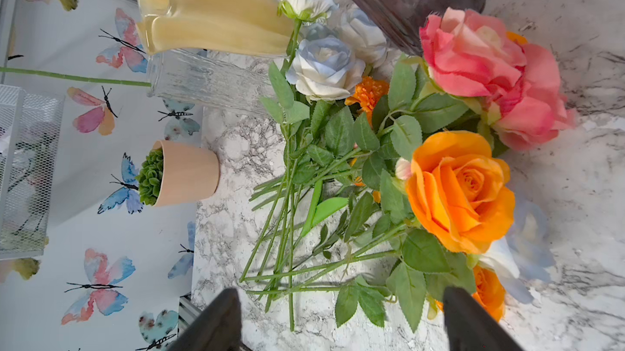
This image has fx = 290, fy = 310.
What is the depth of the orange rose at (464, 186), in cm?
19.6
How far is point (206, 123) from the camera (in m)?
0.769
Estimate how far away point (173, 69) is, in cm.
40.8
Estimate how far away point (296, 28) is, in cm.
35.9
